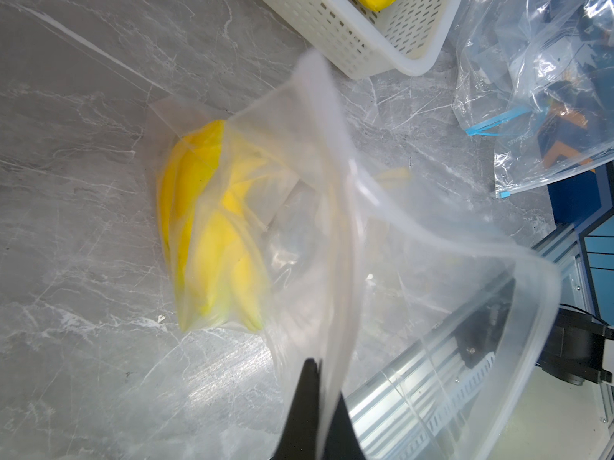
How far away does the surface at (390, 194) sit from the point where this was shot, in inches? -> 14.3in
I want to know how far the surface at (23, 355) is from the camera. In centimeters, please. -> 23.0cm
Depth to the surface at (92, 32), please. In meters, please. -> 0.242m
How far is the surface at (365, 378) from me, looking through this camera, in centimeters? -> 35.1cm
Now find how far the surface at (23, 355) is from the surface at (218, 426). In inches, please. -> 7.2in
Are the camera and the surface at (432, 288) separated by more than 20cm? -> yes
